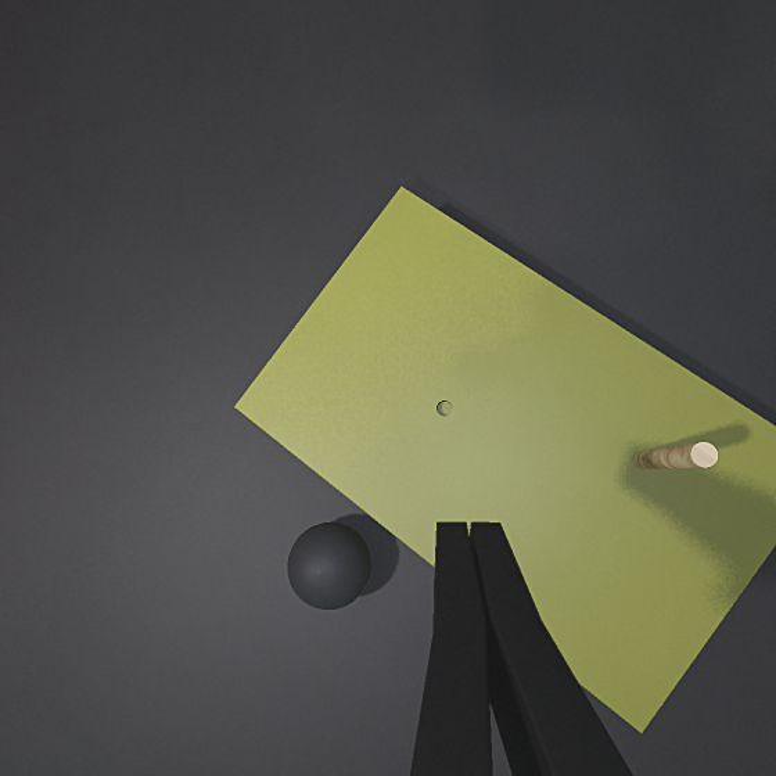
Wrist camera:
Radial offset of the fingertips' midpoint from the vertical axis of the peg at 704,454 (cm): 7 cm
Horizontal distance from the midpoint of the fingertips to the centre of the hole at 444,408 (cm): 5 cm
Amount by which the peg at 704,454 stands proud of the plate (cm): 7 cm
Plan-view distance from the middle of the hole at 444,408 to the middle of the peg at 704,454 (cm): 8 cm
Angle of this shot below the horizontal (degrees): 78 degrees
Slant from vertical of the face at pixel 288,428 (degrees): 90 degrees
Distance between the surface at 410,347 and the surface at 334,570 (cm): 10 cm
